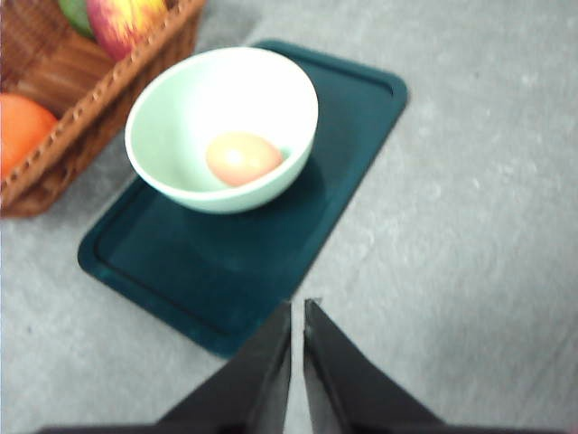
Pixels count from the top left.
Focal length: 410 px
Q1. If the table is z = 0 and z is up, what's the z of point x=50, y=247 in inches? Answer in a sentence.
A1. Its height is 0.0 inches.

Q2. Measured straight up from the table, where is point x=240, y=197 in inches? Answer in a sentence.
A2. Its height is 2.1 inches.

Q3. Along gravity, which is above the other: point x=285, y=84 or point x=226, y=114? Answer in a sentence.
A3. It's point x=285, y=84.

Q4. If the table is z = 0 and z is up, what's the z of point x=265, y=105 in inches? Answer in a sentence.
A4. It's 1.1 inches up.

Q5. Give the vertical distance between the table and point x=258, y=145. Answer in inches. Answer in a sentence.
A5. It's 1.7 inches up.

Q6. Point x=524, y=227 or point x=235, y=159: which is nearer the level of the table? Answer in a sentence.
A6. It's point x=524, y=227.

